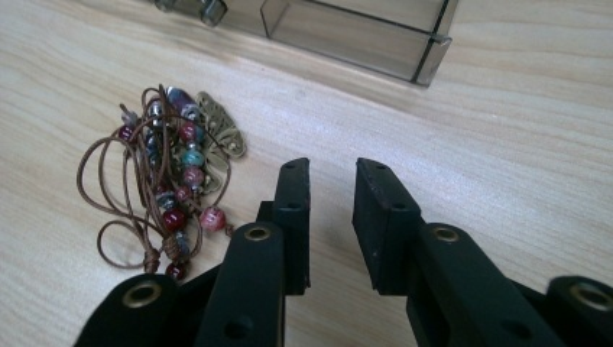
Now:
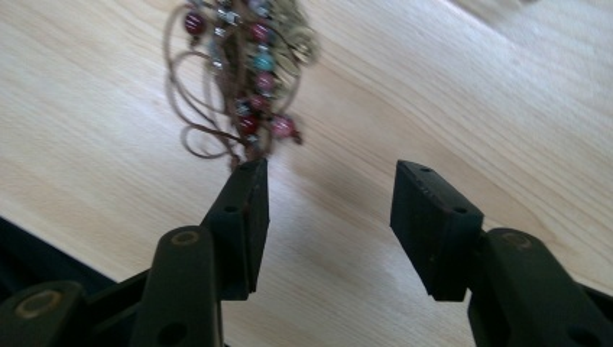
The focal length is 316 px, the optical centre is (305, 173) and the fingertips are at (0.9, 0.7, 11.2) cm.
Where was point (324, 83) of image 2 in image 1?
[254, 174]
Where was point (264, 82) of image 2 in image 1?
[192, 176]
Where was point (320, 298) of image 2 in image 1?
out of view
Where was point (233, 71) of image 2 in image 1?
[156, 159]
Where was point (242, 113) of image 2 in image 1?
[167, 207]
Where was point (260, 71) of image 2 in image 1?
[188, 166]
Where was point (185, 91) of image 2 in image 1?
[109, 195]
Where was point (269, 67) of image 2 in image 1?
[197, 161]
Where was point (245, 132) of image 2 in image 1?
[169, 229]
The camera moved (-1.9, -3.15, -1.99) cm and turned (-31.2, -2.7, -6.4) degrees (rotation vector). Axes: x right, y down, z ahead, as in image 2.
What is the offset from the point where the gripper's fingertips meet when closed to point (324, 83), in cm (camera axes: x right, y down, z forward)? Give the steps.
In image 1: (254, 174)
Lens distortion: small
Without the rotation = (254, 174) rotated by (31.2, 2.7, 6.4) degrees = (273, -22)
Disparity in y = -22 - 83 = -105 px
Pixels from centre = -22 - 173 = -195 px
Depth = (focal length × move down - pixels from centre × move ahead) / disparity = (316 × (-3.15) - (-195) × (-1.99)) / (-105) = (-995.4 - 388.05) / (-105) = -1383.45 / (-105) = 13.2 cm
Right of the camera = (x - centre x) × depth / focal length = (324 - 305) × 13.2 / 316 = 0.8 cm
Down from the camera = (y - centre y) × depth / focal length = (83 - 173) × 13.2 / 316 = -3.8 cm
Offset = (right, down, depth) - fingertips = (0.8, -3.8, 13.2) - (0.9, 0.7, 11.2) = (-0.1, -4.5, 2.0) cm
Would closing now pinch that exact spot? no
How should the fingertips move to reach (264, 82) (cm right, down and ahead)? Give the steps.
In image 1: (192, 176)
Lens distortion: small
Without the rotation = (192, 176) rotated by (31.2, 2.7, 6.4) degrees = (202, -27)
Disparity in y = -27 - 82 = -109 px
Pixels from centre = -27 - 173 = -200 px
Depth = (focal length × move down - pixels from centre × move ahead) / disparity = (316 × (-3.15) - (-200) × (-1.99)) / (-109) = (-995.4 - 398) / (-109) = -1393.4 / (-109) = 12.8 cm
Right of the camera = (x - centre x) × depth / focal length = (264 - 305) × 12.8 / 316 = -1.7 cm
Down from the camera = (y - centre y) × depth / focal length = (82 - 173) × 12.8 / 316 = -3.7 cm
Offset = (right, down, depth) - fingertips = (-1.7, -3.7, 12.8) - (0.9, 0.7, 11.2) = (-2.6, -4.4, 1.6) cm
Would closing now pinch that exact spot? no
